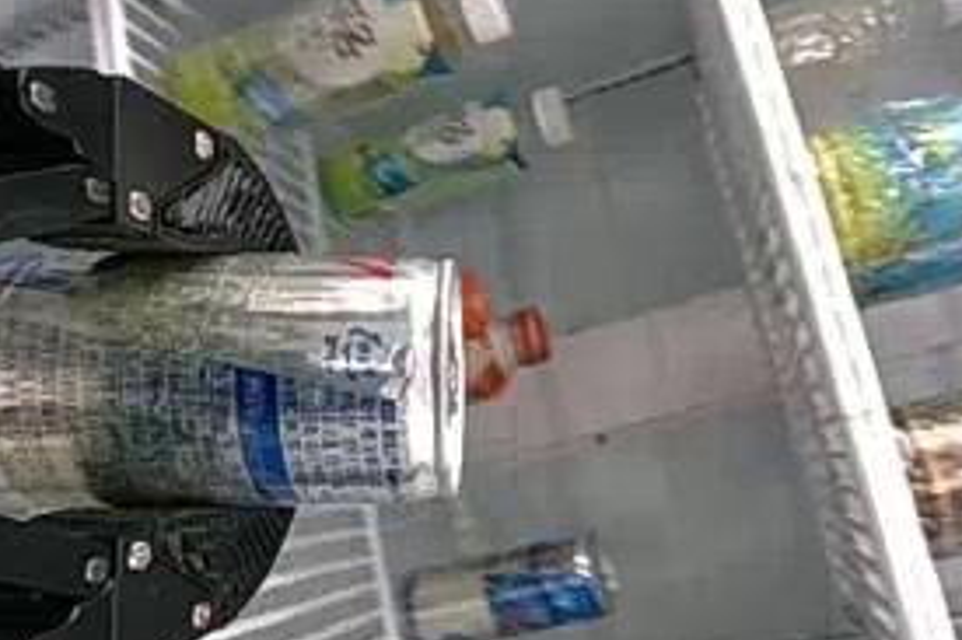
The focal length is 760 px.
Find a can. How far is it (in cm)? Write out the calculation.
Position in the image: (159, 379)
Edge pixels: (187, 257), (187, 501)
Apparent size = 501 − 257 = 244 px
Actual size ≈ 5.0 cm
Distance from the camera = focal length × actual size / apparent size = 760 × 5.0 / 244 = 15.6 cm
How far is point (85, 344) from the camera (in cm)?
14.5
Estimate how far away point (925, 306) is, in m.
0.559
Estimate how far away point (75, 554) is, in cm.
11.6
